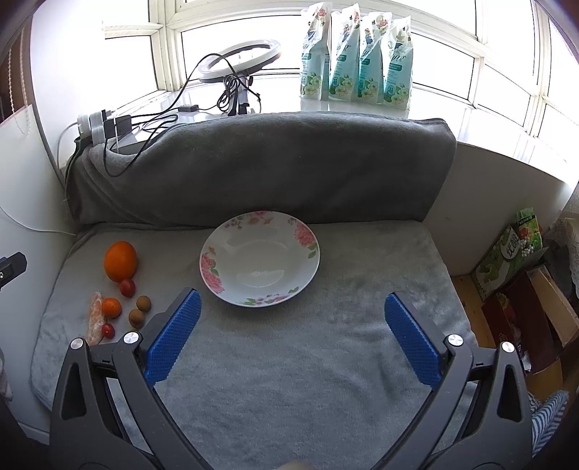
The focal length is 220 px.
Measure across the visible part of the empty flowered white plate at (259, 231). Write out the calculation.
Actual size ≈ 17.8 cm
Edge pixels: (199, 259), (320, 259)
Apparent size = 320 − 199 = 121 px
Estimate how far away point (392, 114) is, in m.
0.38
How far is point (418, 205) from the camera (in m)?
0.37
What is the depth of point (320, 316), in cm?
27.8
